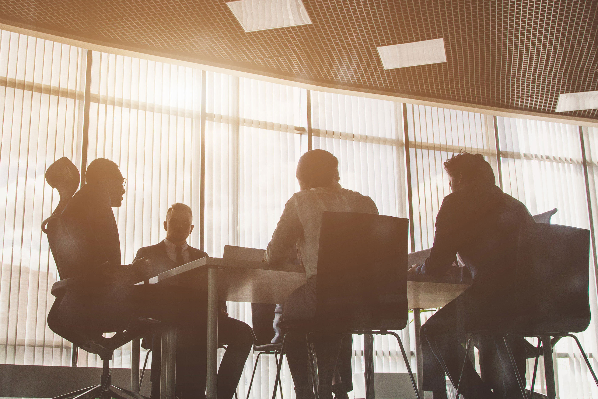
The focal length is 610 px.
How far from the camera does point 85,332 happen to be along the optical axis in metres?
2.78

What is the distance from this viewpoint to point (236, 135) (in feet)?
22.0

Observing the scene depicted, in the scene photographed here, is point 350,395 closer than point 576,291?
No

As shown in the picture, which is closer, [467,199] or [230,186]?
[467,199]

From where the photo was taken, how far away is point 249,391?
14.9 ft

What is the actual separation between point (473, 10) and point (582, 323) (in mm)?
3295

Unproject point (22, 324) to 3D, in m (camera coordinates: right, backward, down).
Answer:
(-2.46, -5.38, 1.11)

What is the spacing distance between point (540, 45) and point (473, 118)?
2121 mm

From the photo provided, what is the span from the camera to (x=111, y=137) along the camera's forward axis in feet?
20.1

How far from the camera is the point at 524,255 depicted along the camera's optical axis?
2.56 metres

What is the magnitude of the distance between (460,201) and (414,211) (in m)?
4.61

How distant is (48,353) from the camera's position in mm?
5421

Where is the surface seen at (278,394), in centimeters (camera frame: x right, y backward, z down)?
(-21, -620, 199)

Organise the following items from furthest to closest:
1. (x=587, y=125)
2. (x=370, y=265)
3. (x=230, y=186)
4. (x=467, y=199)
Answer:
(x=587, y=125)
(x=230, y=186)
(x=467, y=199)
(x=370, y=265)

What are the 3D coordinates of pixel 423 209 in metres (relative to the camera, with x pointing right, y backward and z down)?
(1.51, -7.40, 0.12)

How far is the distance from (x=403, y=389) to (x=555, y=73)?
3614 millimetres

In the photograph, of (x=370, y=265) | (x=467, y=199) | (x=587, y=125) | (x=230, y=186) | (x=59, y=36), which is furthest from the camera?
(x=587, y=125)

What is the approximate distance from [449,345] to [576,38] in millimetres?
3950

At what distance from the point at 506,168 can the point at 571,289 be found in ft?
18.0

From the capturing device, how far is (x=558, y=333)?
8.86 ft

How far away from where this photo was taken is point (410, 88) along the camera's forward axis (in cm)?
673

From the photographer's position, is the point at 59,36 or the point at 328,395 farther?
the point at 59,36

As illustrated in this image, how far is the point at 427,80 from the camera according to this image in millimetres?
6517
